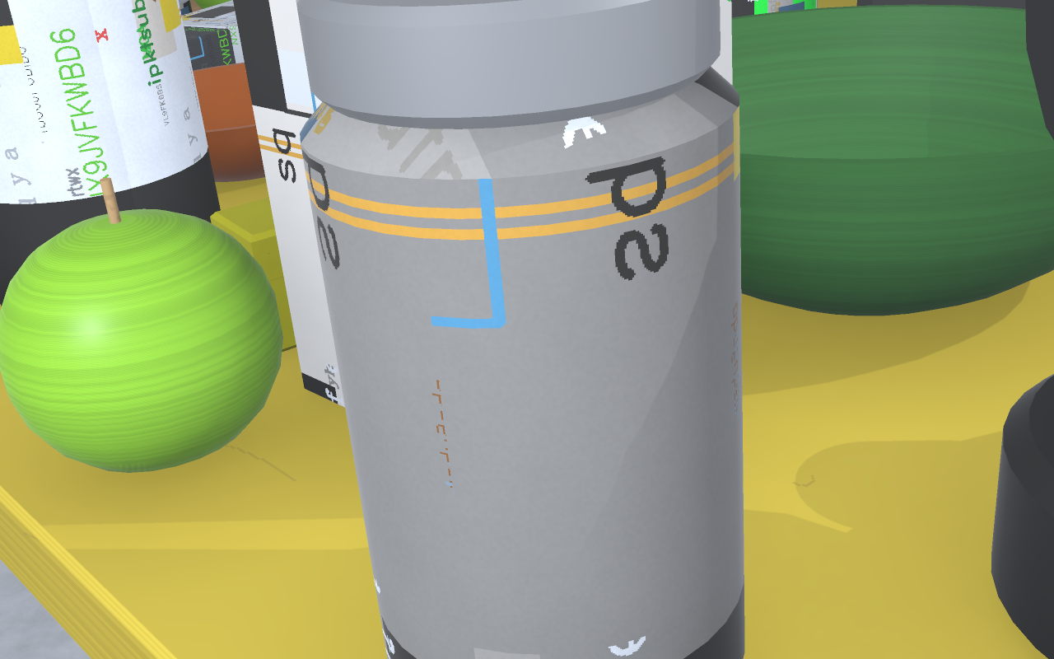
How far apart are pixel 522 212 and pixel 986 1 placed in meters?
0.479

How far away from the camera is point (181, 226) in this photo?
0.277m

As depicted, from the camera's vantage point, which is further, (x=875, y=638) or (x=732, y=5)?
(x=732, y=5)

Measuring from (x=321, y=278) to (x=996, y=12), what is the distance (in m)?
0.247

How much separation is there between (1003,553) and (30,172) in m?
0.285

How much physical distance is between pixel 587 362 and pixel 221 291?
13.6 centimetres

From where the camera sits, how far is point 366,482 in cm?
18.4

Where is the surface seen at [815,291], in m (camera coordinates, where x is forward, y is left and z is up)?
(0.308, -0.074, 0.010)

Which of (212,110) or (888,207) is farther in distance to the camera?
(212,110)

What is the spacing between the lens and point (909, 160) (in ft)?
0.877

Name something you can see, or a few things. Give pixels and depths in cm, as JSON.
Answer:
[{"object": "bowl", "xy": [887, 110], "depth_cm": 41.8}]

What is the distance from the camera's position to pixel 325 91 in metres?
0.158

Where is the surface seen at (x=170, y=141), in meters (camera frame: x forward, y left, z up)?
(0.374, 0.110, 0.058)

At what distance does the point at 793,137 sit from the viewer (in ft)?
1.380

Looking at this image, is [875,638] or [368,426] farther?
[875,638]

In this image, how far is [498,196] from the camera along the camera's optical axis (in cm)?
14.7

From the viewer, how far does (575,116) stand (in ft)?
0.487

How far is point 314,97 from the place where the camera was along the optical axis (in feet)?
0.889
